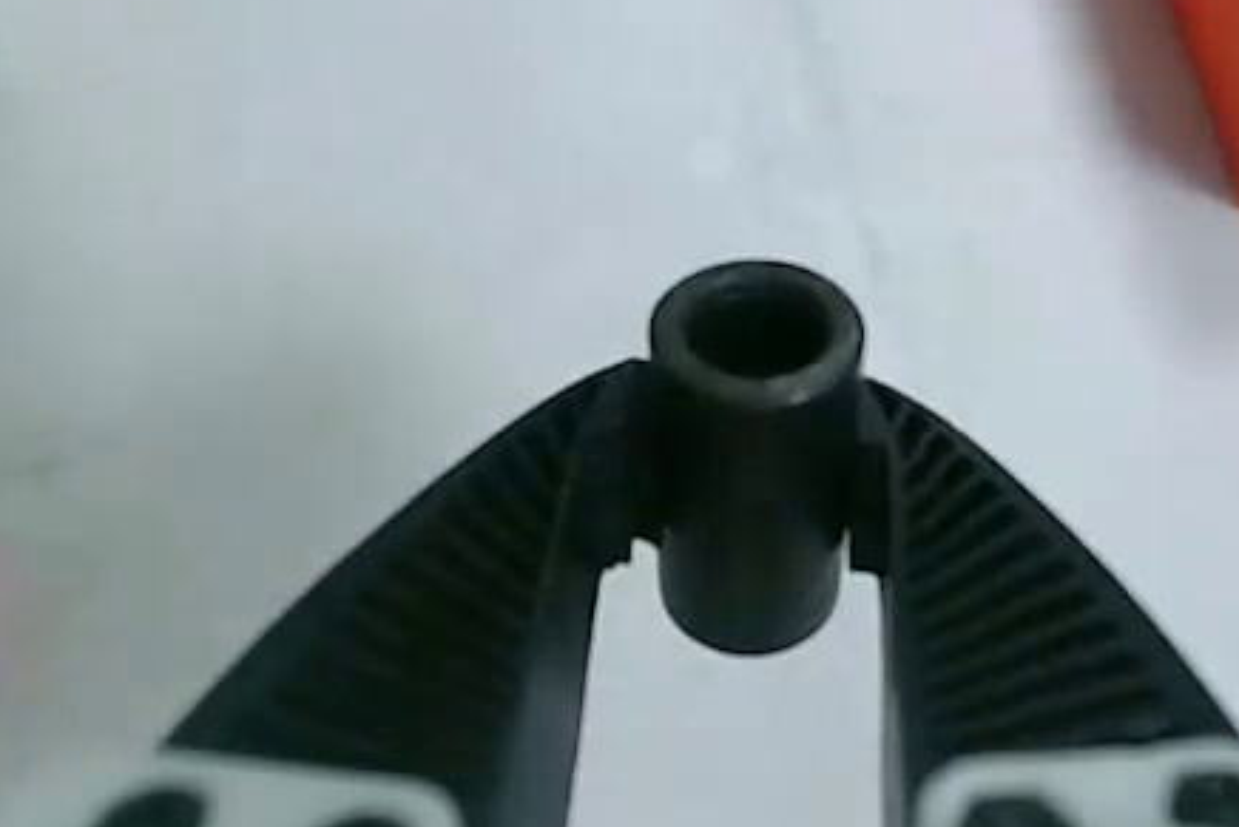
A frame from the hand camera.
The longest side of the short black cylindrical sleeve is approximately 43 mm.
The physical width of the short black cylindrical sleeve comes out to 20 mm.
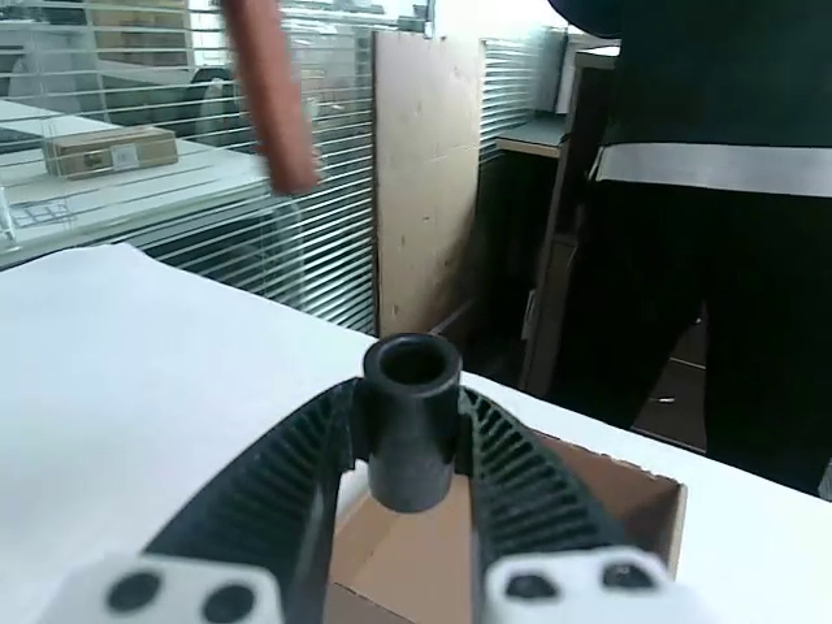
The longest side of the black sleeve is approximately 43 mm.
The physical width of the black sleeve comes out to 19 mm.
